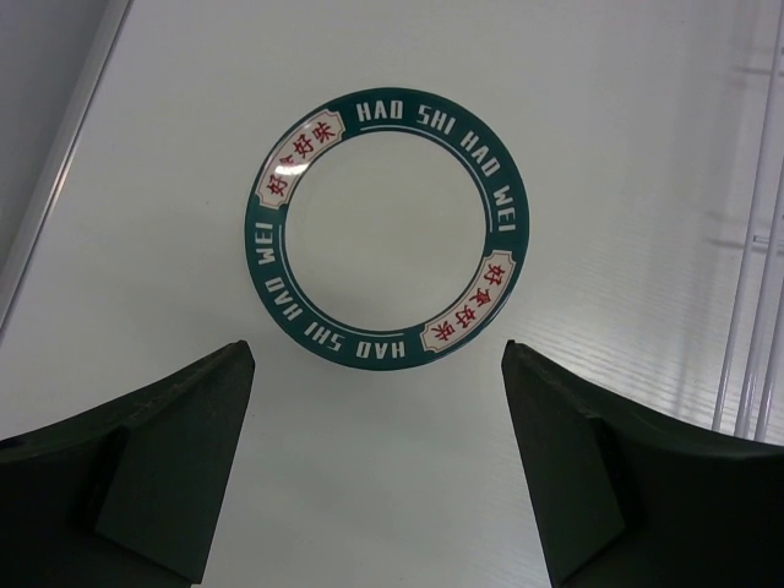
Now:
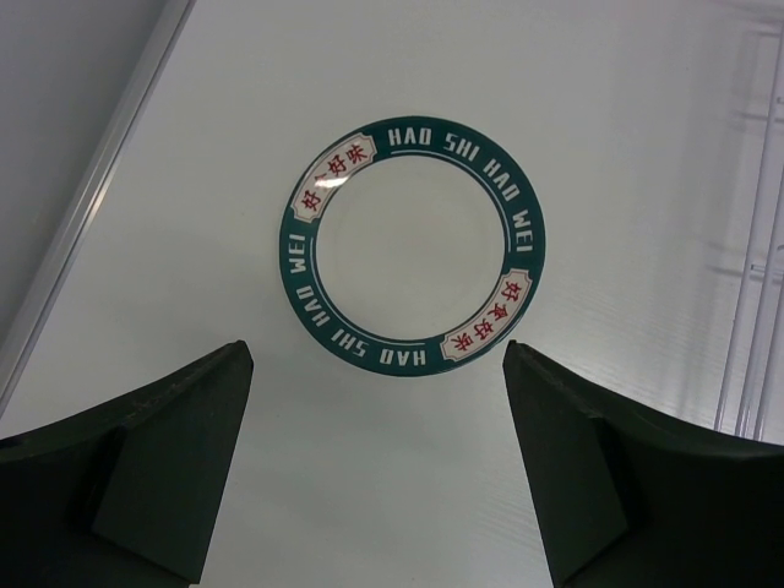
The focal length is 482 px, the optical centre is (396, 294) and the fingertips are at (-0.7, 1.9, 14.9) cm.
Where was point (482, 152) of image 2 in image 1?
[458, 124]
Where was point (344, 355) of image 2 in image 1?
[318, 350]
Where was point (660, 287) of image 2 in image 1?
[655, 263]
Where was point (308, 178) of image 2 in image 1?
[272, 161]
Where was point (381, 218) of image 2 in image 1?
[353, 201]
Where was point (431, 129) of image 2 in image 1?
[403, 101]
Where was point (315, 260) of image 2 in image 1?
[284, 249]
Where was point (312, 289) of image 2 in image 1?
[283, 281]
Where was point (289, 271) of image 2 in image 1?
[257, 262]
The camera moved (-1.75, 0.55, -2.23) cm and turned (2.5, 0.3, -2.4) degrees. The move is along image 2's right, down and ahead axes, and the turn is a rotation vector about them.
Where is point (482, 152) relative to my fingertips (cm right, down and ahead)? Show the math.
Match in image 1: (458, 124)
Lens distortion: small
With the camera's turn undone = (458, 124) rotated by (-2.5, -0.3, 2.4) degrees = (461, 150)
Disparity in x = 461 - 482 = -21 px
Pixels from centre = 461 - 396 = 65 px
Depth = (focal length * move right - pixels from centre * move ahead) / disparity = (482 * (-1.75) - 65 * (-2.23)) / (-21) = (-843.5 - (-144.95)) / (-21) = -698.55 / (-21) = 33.3 cm
Right of the camera = (x - centre x) * depth / focal length = (482 - 396) * 33.3 / 482 = 5.9 cm
Down from the camera = (y - centre y) * depth / focal length = (152 - 294) * 33.3 / 482 = -9.8 cm
Offset = (right, down, depth) - fingertips = (5.9, -9.8, 33.3) - (-0.7, 1.9, 14.9) = (6.6, -11.7, 18.4) cm
Would closing now pinch that exact spot? no
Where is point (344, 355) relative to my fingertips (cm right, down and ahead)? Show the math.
Match in image 1: (318, 350)
Lens distortion: small
With the camera's turn undone = (318, 350) rotated by (-2.5, -0.3, 2.4) degrees = (312, 368)
Disparity in x = 312 - 344 = -32 px
Pixels from centre = 312 - 396 = -84 px
Depth = (focal length * move right - pixels from centre * move ahead) / disparity = (482 * (-1.75) - (-84) * (-2.23)) / (-32) = (-843.5 - 187.32) / (-32) = -1030.82 / (-32) = 32.2 cm
Right of the camera = (x - centre x) * depth / focal length = (344 - 396) * 32.2 / 482 = -3.5 cm
Down from the camera = (y - centre y) * depth / focal length = (355 - 294) * 32.2 / 482 = 4.1 cm
Offset = (right, down, depth) - fingertips = (-3.5, 4.1, 32.2) - (-0.7, 1.9, 14.9) = (-2.8, 2.2, 17.3) cm
Would closing now pinch that exact spot? no
